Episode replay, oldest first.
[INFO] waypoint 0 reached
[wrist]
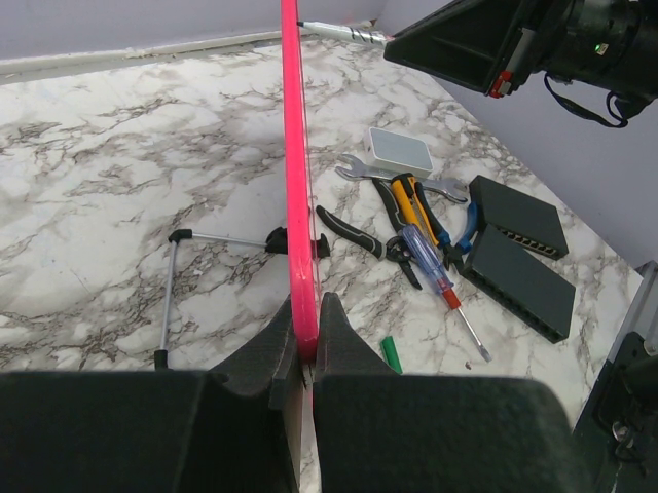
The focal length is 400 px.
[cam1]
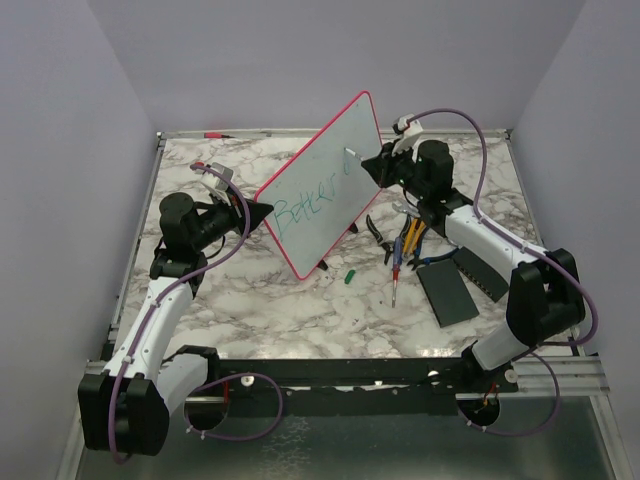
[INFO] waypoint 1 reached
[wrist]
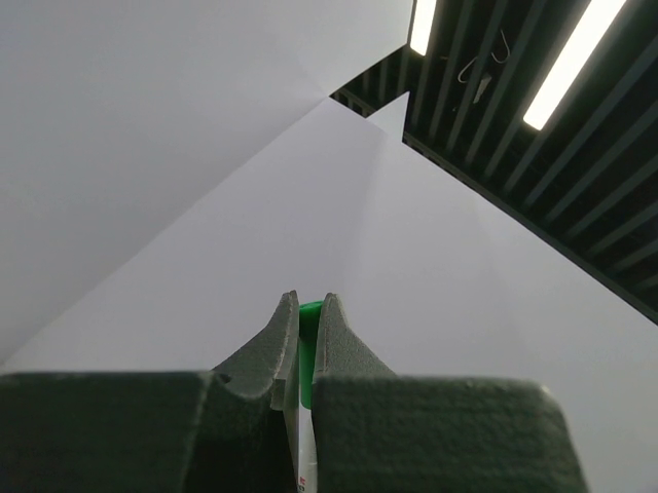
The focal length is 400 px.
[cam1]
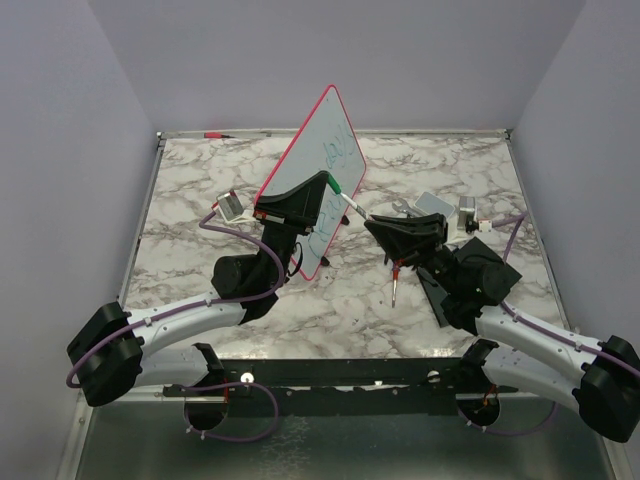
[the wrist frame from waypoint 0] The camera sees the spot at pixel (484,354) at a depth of 481 millimetres.
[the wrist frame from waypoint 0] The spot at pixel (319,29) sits 303 millimetres from the camera.
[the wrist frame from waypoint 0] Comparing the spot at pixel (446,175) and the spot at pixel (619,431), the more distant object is the spot at pixel (446,175).
